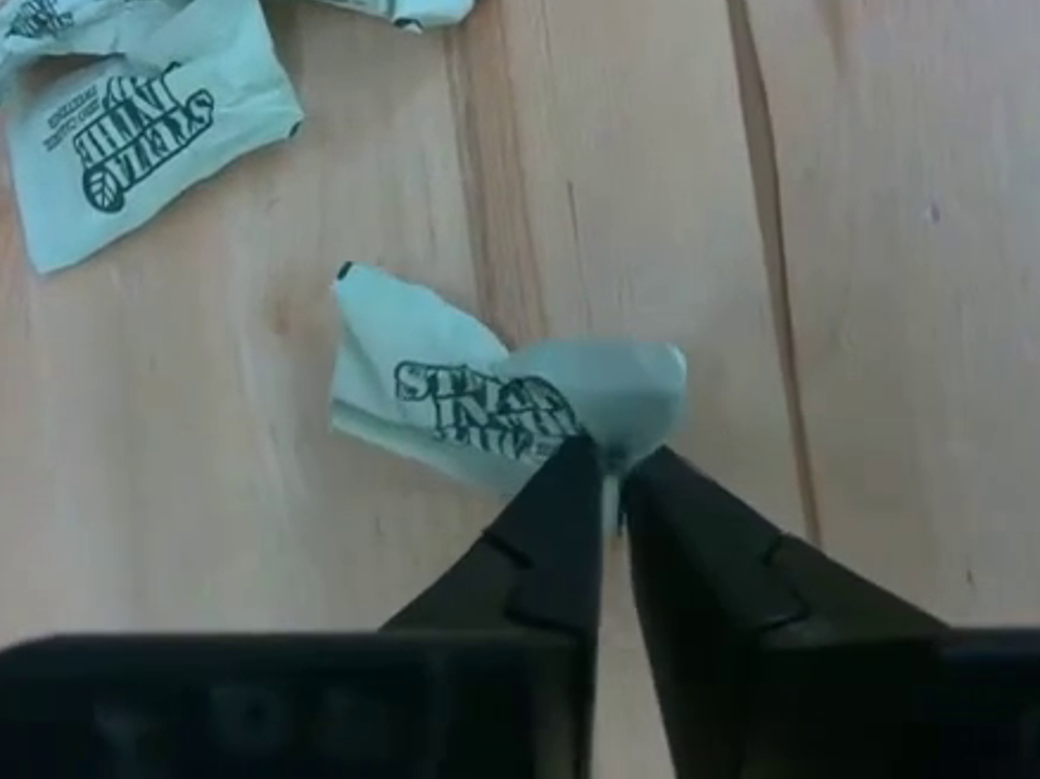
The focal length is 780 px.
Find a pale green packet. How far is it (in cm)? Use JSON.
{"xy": [146, 122], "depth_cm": 12.8}
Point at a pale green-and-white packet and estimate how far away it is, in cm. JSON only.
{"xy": [473, 409], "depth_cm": 11.4}
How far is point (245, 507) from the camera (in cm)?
13.0
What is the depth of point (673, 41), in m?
0.113
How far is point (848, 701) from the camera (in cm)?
4.7
